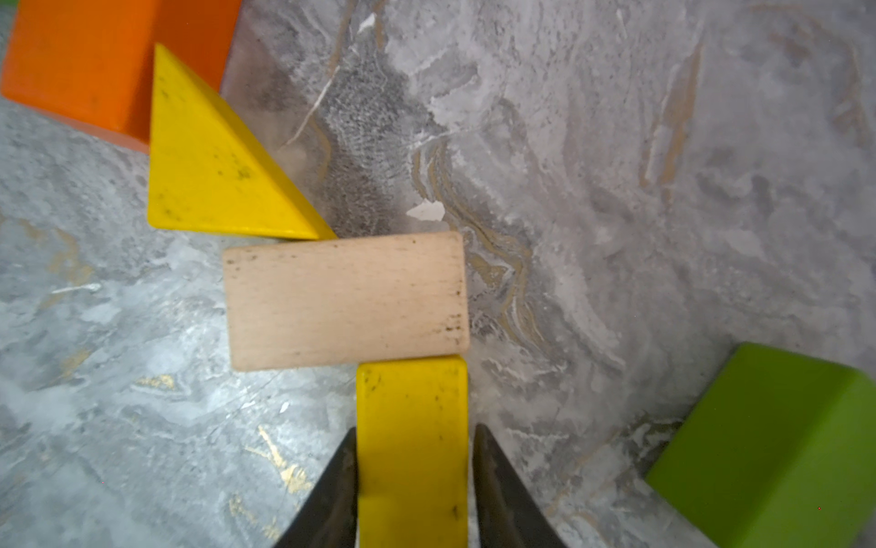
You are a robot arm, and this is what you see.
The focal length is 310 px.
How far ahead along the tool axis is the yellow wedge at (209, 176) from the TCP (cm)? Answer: 1.2 cm
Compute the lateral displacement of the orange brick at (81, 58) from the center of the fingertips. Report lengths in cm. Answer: Left by 7.9 cm
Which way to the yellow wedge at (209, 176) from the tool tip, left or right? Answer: Left
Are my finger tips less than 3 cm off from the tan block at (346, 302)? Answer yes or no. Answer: No
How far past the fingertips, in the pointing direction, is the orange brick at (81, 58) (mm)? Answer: 20 mm
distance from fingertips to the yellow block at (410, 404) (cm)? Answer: 2.8 cm
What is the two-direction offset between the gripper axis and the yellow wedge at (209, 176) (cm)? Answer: Left by 5.1 cm, then up by 7.4 cm
